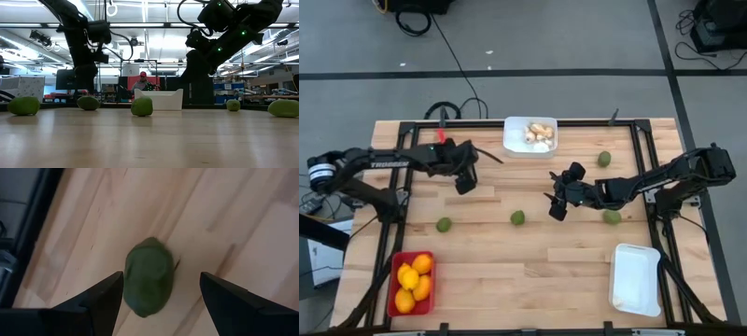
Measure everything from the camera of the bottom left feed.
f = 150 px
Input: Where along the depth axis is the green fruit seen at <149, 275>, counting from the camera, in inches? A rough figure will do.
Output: ~6 inches
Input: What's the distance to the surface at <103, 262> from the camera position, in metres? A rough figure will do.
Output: ~0.19 metres
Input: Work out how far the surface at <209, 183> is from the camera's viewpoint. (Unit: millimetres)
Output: ~157 millimetres
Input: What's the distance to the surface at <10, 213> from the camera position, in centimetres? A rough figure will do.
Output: ~23 centimetres
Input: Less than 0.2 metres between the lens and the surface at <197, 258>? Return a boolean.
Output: True
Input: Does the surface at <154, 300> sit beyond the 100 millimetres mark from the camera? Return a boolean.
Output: True
